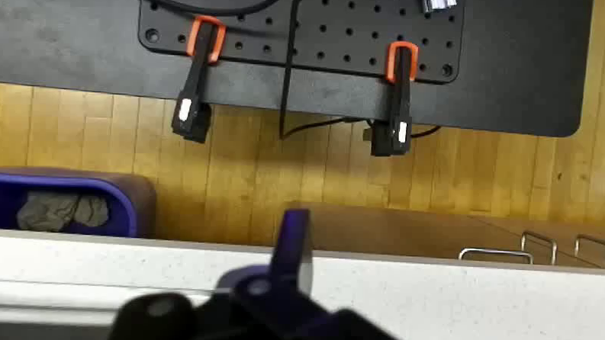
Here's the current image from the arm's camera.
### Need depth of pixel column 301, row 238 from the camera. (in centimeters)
Approximately 13.8 centimetres.

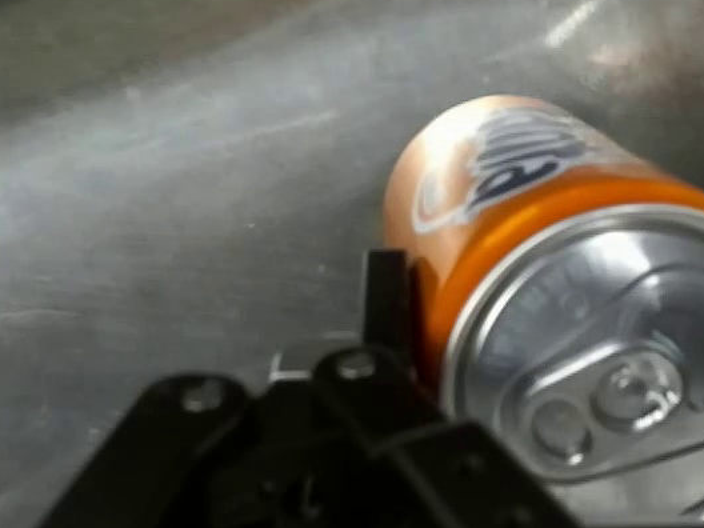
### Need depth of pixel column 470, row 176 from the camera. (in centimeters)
Approximately 16.3 centimetres.

